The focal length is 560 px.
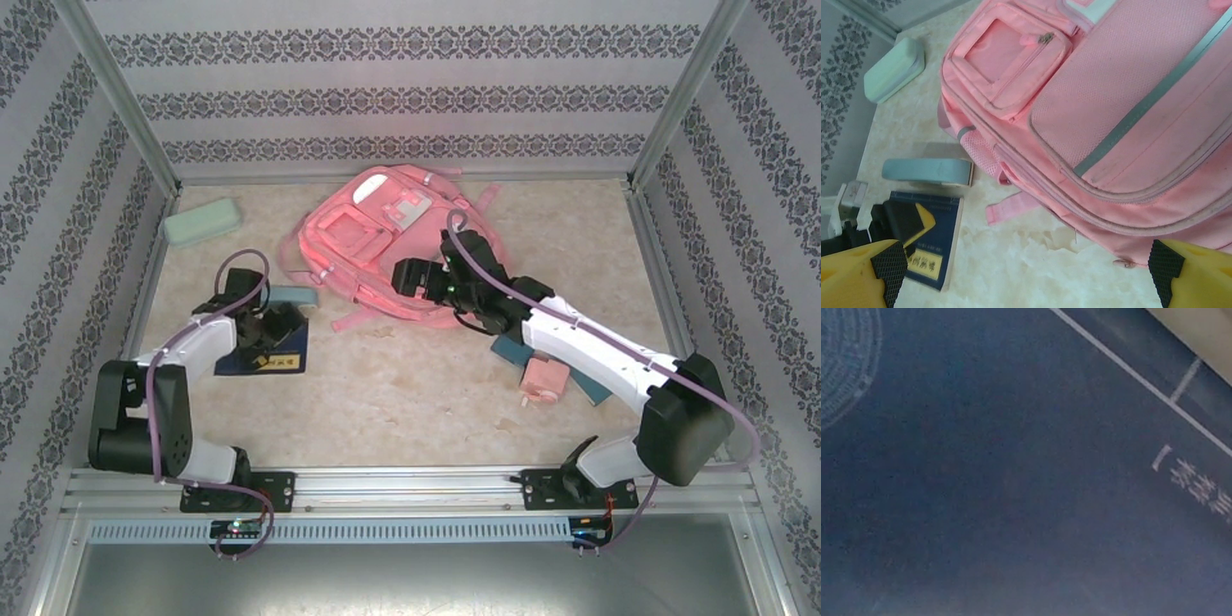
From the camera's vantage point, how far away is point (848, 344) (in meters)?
0.088

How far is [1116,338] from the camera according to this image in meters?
0.096

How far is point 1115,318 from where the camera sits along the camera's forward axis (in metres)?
0.095

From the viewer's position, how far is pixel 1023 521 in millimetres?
96

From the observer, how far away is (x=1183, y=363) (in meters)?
0.098

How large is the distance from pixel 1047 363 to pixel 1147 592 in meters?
0.046

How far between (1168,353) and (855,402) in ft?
0.170

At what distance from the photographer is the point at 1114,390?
0.316ft

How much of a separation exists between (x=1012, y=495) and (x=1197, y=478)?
3.5 centimetres

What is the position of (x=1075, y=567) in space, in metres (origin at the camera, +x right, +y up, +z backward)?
(0.009, -0.019, -0.099)

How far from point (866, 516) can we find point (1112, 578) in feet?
0.143

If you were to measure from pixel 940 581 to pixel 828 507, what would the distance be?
0.068ft

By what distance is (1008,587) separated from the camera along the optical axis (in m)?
0.097

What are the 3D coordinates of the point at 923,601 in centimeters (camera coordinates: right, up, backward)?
(-1.7, -2.3, -9.4)

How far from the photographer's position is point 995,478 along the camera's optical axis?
0.311 ft

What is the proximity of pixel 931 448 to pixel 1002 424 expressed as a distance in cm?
1.2

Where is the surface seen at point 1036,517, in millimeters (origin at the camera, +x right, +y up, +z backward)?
(2, -10, -97)

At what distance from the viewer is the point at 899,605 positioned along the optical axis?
9.4cm
